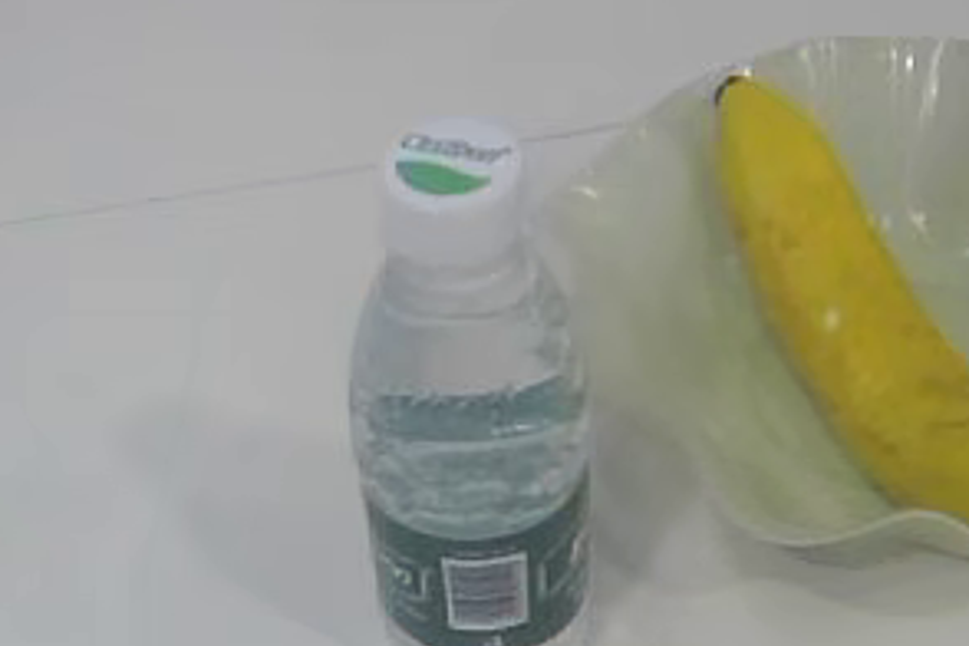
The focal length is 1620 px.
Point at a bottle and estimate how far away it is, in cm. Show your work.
Pixel: (466, 364)
Opposite edges: (355, 415), (586, 402)
Apparent size = √((586 - 355)² + (415 - 402)²) = 231 px
Physical size ≈ 5.4 cm
Distance = focal length × physical size / apparent size = 1620 × 5.4 / 231 = 37.9 cm
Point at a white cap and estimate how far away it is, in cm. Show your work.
Pixel: (453, 173)
Opposite edges: (453, 120), (453, 268)
Apparent size = 268 - 120 = 148 px
Physical size ≈ 3.0 cm
Distance = focal length × physical size / apparent size = 1620 × 3.0 / 148 = 32.8 cm
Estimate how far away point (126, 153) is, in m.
0.630
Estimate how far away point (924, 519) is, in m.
0.401
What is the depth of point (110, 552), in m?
0.503
